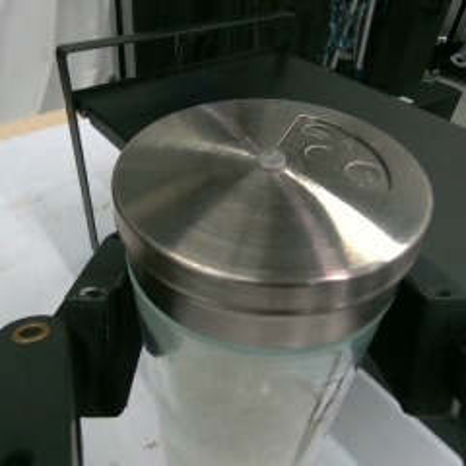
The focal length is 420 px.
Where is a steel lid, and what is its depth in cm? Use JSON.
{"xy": [274, 199], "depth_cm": 6.7}
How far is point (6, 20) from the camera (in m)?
1.502
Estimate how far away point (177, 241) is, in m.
0.060
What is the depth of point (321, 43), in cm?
201.4
